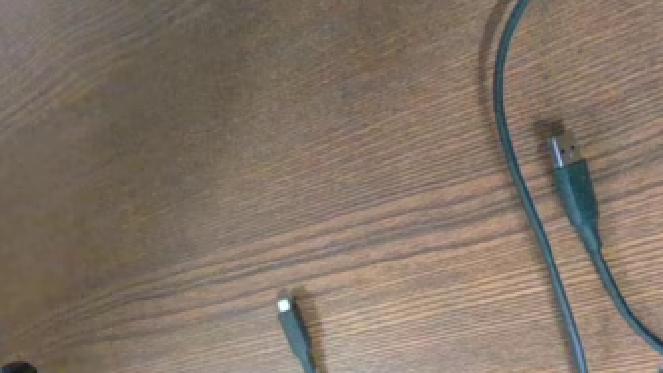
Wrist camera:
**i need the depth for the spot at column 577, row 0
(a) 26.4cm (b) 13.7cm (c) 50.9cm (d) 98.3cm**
a

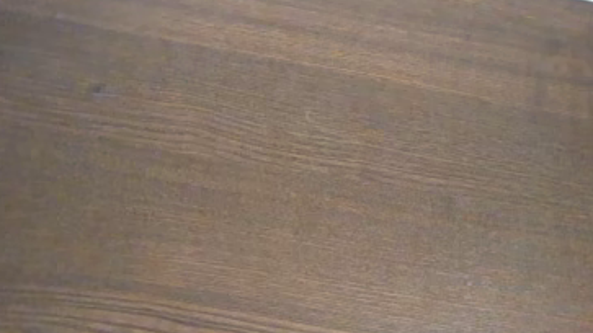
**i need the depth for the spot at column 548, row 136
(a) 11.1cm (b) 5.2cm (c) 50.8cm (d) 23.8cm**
c

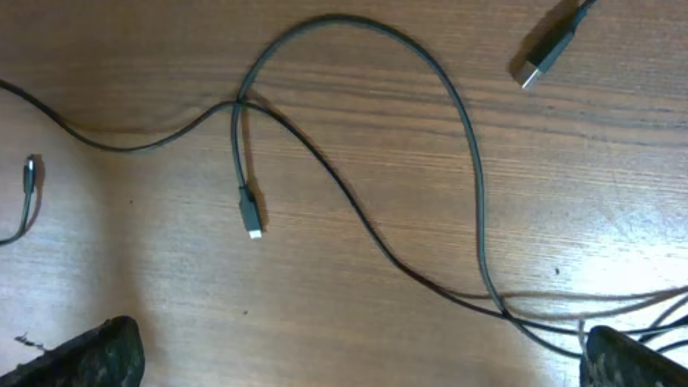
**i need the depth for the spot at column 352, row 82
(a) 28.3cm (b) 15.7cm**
a

